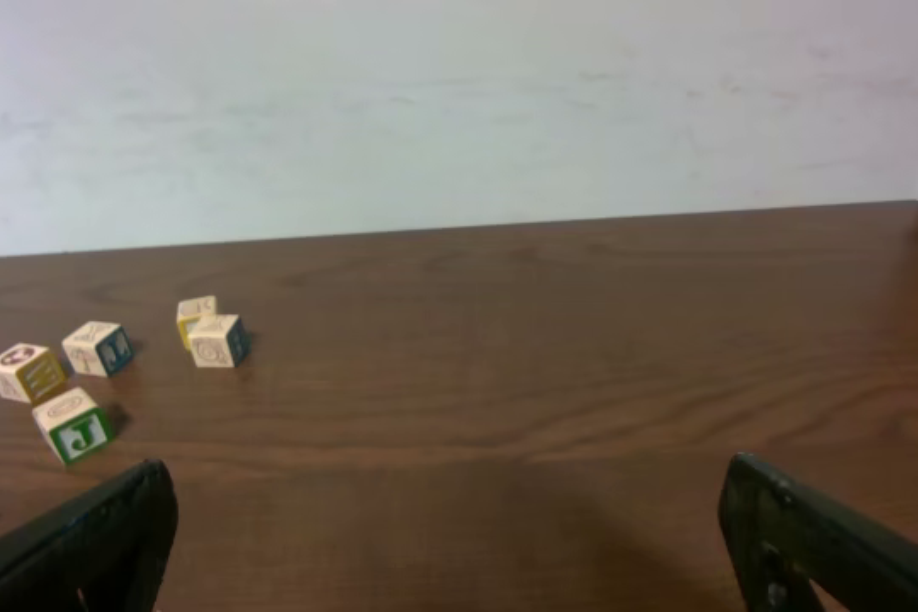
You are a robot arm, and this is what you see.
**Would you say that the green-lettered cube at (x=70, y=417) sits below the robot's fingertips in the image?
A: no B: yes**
A

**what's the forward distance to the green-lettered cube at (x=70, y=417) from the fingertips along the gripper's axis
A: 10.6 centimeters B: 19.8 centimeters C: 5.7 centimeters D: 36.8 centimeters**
B

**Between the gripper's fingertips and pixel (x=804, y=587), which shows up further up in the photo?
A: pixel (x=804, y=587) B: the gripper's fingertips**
B

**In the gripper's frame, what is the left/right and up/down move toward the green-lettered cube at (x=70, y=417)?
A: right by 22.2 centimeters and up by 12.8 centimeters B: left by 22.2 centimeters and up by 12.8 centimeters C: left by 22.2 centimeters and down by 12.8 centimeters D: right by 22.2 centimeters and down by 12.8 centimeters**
C

